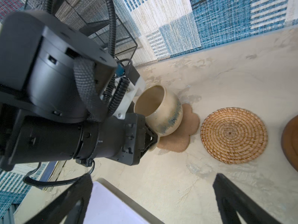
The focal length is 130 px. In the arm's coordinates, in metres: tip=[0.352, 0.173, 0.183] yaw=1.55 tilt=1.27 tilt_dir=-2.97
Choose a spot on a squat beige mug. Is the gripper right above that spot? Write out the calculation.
Squat beige mug: pixel (160, 110)
Going straight down, the gripper lands at: (205, 210)
Error right in the picture ≈ -0.020 m
Error up in the picture ≈ 0.130 m
Picture right, in the arm's axes = (cos(yaw), sin(yaw)) = (cos(1.55), sin(1.55)) = (0.021, 1.000)
Picture up, in the arm's axes = (-sin(yaw), cos(yaw)) = (-1.000, 0.021)
Move = error right · picture right + error up · picture up = -0.020 · (0.021, 1.000) + 0.130 · (-1.000, 0.021) = (-0.130, -0.017) m
Goal = tip + move = (0.352, 0.173) + (-0.130, -0.017) = (0.222, 0.156) m
Distance to move = √((-0.130)² + (-0.017)²) = 0.131 m
Lined up (within 0.02 m)? 0.131 ≥ 0.02, so no
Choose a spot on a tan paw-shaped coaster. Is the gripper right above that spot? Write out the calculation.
Tan paw-shaped coaster: pixel (184, 133)
Going straight down, the gripper lands at: (205, 210)
Error right in the picture ≈ -0.008 m
Error up in the picture ≈ 0.131 m
Picture right, in the arm's axes = (cos(yaw), sin(yaw)) = (cos(1.55), sin(1.55)) = (0.021, 1.000)
Picture up, in the arm's axes = (-sin(yaw), cos(yaw)) = (-1.000, 0.021)
Move = error right · picture right + error up · picture up = -0.008 · (0.021, 1.000) + 0.131 · (-1.000, 0.021) = (-0.131, -0.005) m
Goal = tip + move = (0.352, 0.173) + (-0.131, -0.005) = (0.221, 0.168) m
Distance to move = √((-0.131)² + (-0.005)²) = 0.131 m
Lined up (within 0.02 m)? 0.131 ≥ 0.02, so no
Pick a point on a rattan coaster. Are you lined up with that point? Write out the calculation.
Rattan coaster: pixel (233, 135)
Going straight down, the gripper lands at: (205, 210)
Error right in the picture ≈ 0.081 m
Error up in the picture ≈ 0.098 m
Picture right, in the arm's axes = (cos(yaw), sin(yaw)) = (cos(1.55), sin(1.55)) = (0.021, 1.000)
Picture up, in the arm's axes = (-sin(yaw), cos(yaw)) = (-1.000, 0.021)
Move = error right · picture right + error up · picture up = 0.081 · (0.021, 1.000) + 0.098 · (-1.000, 0.021) = (-0.096, 0.083) m
Goal = tip + move = (0.352, 0.173) + (-0.096, 0.083) = (0.256, 0.256) m
Distance to move = √((-0.096)² + 0.083²) = 0.127 m
Lined up (within 0.02 m)? 0.127 ≥ 0.02, so no
